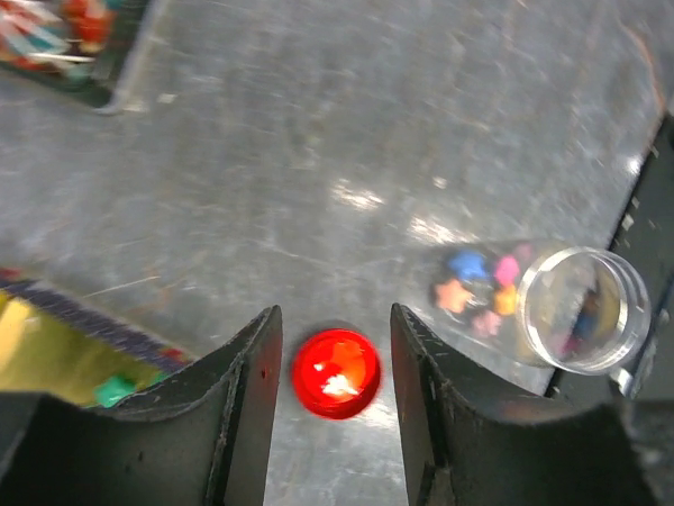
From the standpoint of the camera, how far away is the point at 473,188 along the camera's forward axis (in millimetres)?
337

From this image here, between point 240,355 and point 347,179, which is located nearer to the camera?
point 240,355

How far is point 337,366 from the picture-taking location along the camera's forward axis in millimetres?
316

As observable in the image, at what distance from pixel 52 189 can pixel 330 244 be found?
0.626 ft

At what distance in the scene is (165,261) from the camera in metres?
0.30

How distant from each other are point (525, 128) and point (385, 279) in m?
0.16

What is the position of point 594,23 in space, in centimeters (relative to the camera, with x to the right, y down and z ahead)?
(20.7, -18.5, 35.1)

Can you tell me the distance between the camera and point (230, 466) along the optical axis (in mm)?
75

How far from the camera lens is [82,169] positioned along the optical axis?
29.6 cm

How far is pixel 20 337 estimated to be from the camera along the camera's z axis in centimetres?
29.0

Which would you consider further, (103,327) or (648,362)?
(648,362)

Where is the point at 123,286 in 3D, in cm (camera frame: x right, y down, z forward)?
(-14.6, 2.3, 30.0)

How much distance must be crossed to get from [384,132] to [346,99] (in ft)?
0.12

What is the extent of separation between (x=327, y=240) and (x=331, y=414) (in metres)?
0.12

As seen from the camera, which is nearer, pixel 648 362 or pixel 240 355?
pixel 240 355

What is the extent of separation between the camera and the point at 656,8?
0.36 meters

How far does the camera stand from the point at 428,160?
0.33 m

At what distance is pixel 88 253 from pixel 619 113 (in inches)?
16.47

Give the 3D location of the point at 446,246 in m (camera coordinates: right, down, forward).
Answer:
(0.083, -0.005, 0.333)

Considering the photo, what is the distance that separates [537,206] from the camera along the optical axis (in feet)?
1.13

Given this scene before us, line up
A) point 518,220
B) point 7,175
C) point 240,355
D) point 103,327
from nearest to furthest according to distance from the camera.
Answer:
point 240,355, point 103,327, point 7,175, point 518,220

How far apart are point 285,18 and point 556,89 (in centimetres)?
21.6

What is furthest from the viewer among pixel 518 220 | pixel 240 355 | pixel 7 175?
pixel 518 220
